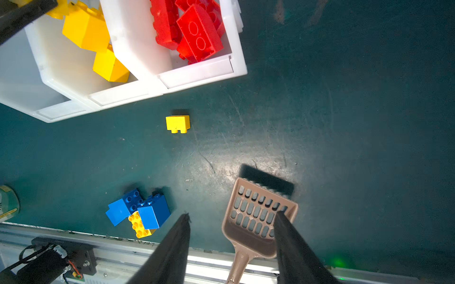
Operator: Does the left half of the photo contain more or less of the yellow brick @ (135,219) than the right half?
Robot: More
Operator: Was the camera aimed too far right to have the yellow brick @ (135,219) centred?
Robot: Yes
Operator: To stretch a string straight from the camera to one object, which needs the longer string, the yellow brick @ (135,219) or the red lego @ (195,23)?
Robot: The yellow brick
